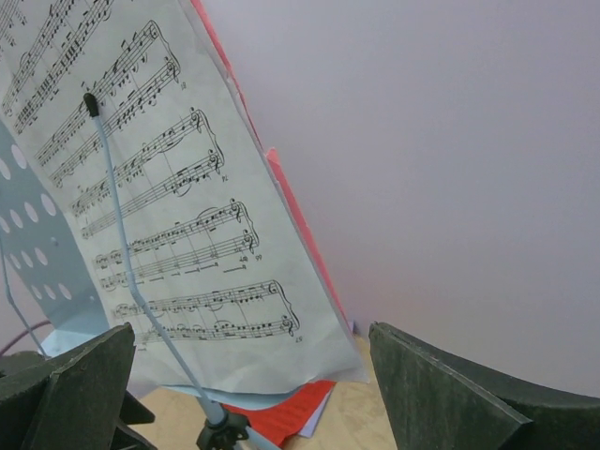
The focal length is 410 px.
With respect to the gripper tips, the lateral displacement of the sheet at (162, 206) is 5.1 cm left.
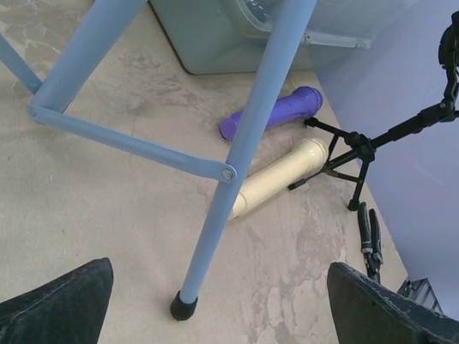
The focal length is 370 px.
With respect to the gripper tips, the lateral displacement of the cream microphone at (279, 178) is 5.7 cm right.
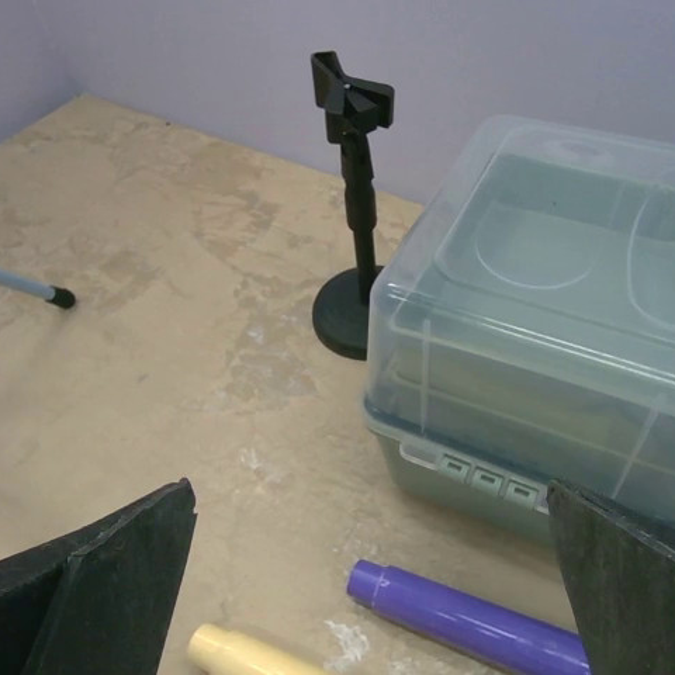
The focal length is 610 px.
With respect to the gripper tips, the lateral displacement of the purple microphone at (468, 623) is 5.8 cm right.
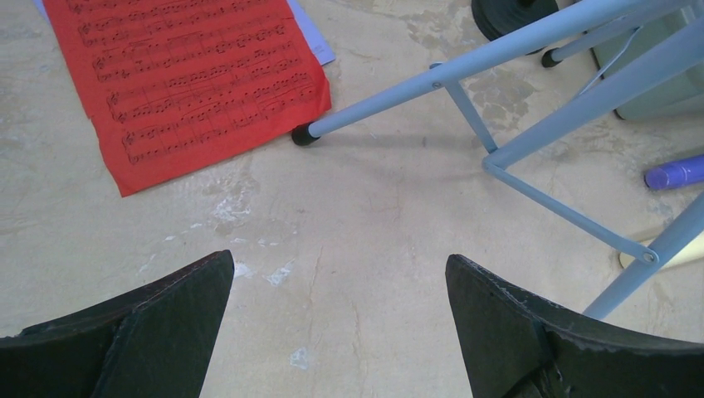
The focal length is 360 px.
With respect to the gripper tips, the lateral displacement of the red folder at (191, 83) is 14.7 cm left.
